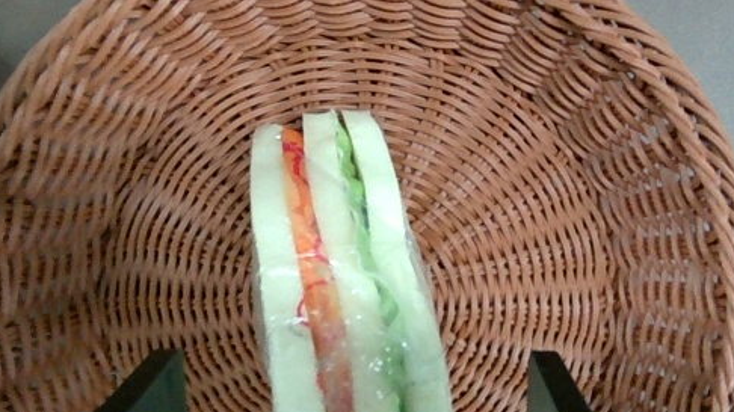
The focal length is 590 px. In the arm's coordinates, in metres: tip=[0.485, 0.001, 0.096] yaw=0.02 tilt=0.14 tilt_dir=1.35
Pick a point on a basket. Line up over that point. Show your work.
Basket: pixel (629, 184)
Spot straight below the gripper: (360, 364)
Offset right in the picture ≈ 0.105 m
Offset up in the picture ≈ 0.047 m
Picture right, in the arm's axes = (cos(yaw), sin(yaw)) = (cos(0.02), sin(0.02)) = (1.000, 0.020)
Picture up, in the arm's axes = (-sin(yaw), cos(yaw)) = (-0.020, 1.000)
Move = offset right × picture right + offset up × picture up = 0.105 × (1.000, 0.020) + 0.047 × (-0.020, 1.000) = (0.104, 0.049) m
Goal = tip + move = (0.485, 0.001) + (0.104, 0.049) = (0.589, 0.050) m
Length of the move = √(0.104² + 0.049²) = 0.115 m
Lined up already (within 0.02 m)? 0.115 ≥ 0.02, so no
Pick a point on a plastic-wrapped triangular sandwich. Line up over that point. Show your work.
Plastic-wrapped triangular sandwich: pixel (355, 337)
Spot straight below the gripper: (360, 364)
Offset right in the picture ≈ -0.002 m
Offset up in the picture ≈ 0.007 m
Picture right, in the arm's axes = (cos(yaw), sin(yaw)) = (cos(0.02), sin(0.02)) = (1.000, 0.020)
Picture up, in the arm's axes = (-sin(yaw), cos(yaw)) = (-0.020, 1.000)
Move = offset right × picture right + offset up × picture up = -0.002 × (1.000, 0.020) + 0.007 × (-0.020, 1.000) = (-0.002, 0.007) m
Goal = tip + move = (0.485, 0.001) + (-0.002, 0.007) = (0.483, 0.008) m
Length of the move = √((-0.002)² + 0.007²) = 0.007 m
Lined up already (within 0.02 m)? 0.007 < 0.02, so yes
